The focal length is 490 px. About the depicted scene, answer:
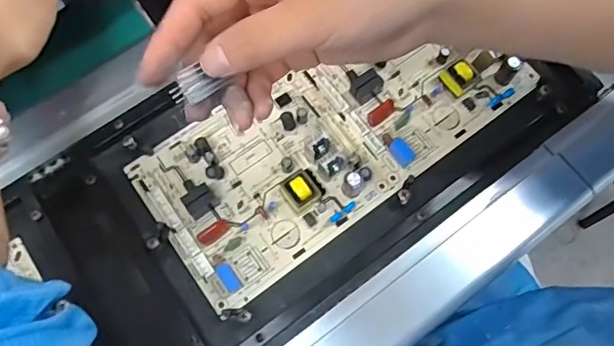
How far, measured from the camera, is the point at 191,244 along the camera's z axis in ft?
1.073

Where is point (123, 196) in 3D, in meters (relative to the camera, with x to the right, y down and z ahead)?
(-0.129, 0.017, 0.341)

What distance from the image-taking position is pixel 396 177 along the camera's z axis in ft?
1.130

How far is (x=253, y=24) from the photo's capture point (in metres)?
0.200

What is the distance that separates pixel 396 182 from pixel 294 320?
0.117 meters

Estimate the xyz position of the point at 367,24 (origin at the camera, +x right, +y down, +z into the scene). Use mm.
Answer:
(26, -63, 206)

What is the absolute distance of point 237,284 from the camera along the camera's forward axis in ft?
1.053

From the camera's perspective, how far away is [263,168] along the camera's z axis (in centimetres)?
34.8

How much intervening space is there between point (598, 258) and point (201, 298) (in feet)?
3.374

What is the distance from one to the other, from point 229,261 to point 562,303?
0.213m

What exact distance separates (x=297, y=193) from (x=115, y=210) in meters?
0.128

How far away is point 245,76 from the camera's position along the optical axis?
243 mm

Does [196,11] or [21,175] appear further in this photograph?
[21,175]

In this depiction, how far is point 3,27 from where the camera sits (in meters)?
0.262

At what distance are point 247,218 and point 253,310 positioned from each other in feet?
0.200

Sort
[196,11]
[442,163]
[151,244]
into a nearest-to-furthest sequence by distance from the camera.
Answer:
[196,11] < [151,244] < [442,163]

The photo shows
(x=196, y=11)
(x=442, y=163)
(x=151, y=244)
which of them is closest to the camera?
(x=196, y=11)

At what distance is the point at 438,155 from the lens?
0.349 m

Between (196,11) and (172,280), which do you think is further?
(172,280)

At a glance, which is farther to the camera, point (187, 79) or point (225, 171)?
point (225, 171)

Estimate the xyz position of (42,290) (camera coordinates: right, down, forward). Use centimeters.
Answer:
(-11.1, 4.9, 20.5)

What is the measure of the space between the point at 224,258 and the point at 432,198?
5.91 inches

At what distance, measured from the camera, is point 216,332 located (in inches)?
12.37
